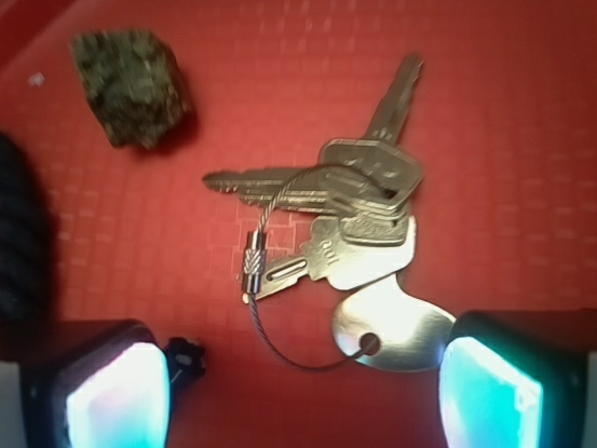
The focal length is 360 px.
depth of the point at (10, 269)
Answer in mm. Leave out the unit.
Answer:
97
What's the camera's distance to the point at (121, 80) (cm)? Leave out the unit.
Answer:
9.6
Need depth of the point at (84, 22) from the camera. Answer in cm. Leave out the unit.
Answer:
13.1
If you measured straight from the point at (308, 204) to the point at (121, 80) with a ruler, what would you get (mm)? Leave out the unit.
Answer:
63
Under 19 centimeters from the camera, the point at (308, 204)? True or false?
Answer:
true
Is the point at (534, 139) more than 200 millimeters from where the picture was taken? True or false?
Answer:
false
